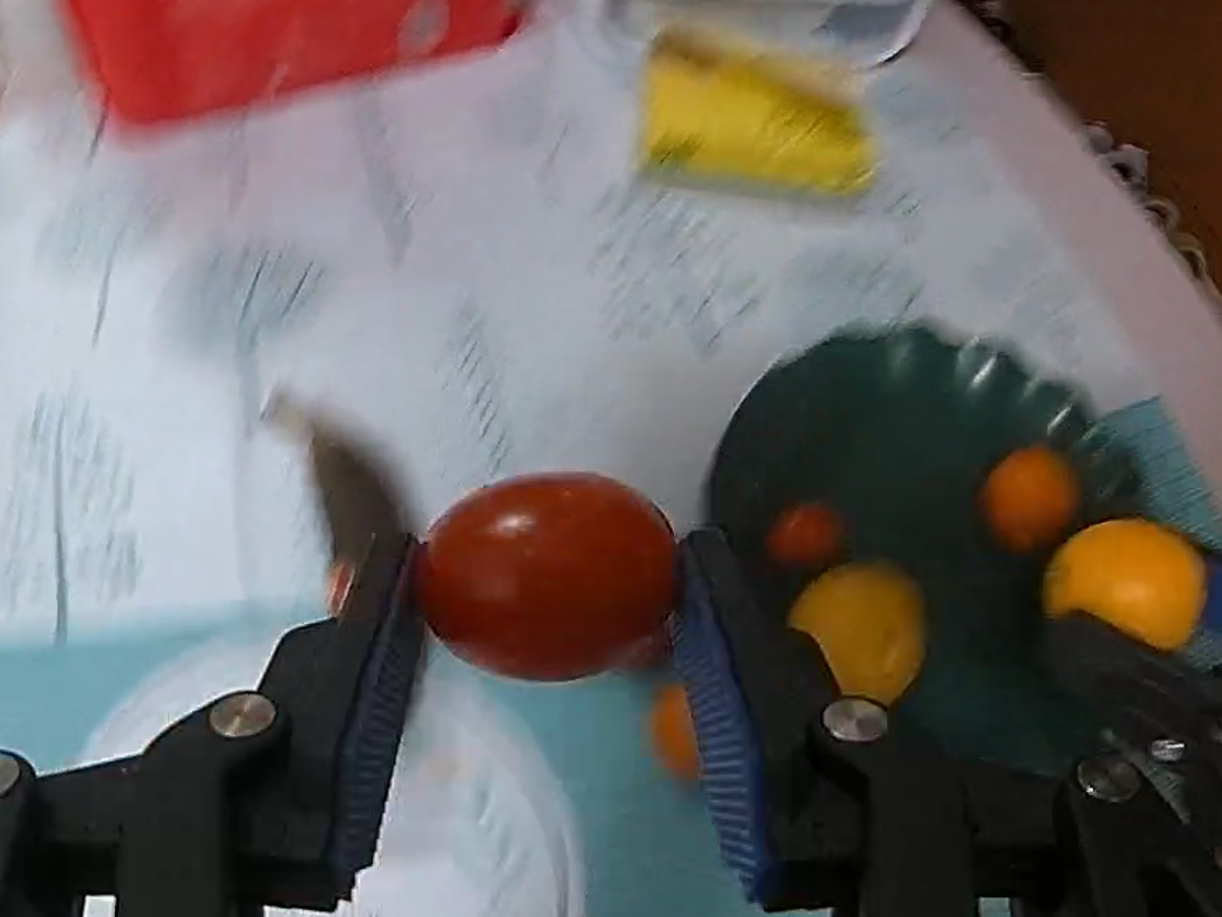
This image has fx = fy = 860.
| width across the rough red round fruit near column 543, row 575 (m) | 0.034 |
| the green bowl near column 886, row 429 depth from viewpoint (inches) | 15.0 |
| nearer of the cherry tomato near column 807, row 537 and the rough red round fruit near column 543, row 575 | rough red round fruit |
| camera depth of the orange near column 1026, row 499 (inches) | 12.9 |
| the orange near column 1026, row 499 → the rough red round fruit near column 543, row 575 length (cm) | 31.4 |
